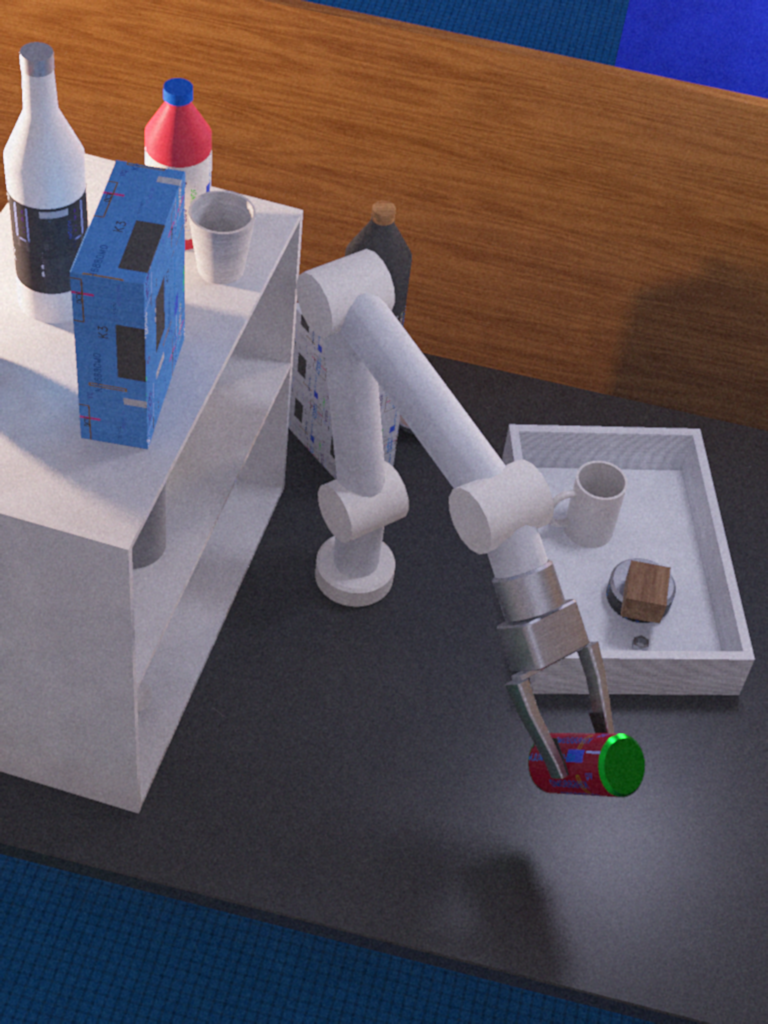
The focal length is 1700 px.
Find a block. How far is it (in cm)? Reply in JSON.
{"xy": [645, 591], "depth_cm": 209.1}
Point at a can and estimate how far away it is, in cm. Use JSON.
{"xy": [592, 765], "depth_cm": 176.8}
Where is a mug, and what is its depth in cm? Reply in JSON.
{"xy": [593, 504], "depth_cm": 216.6}
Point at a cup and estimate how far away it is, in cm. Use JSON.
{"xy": [221, 234], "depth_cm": 174.2}
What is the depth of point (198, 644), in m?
2.067
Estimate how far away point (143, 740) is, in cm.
197.1
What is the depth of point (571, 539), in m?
2.233
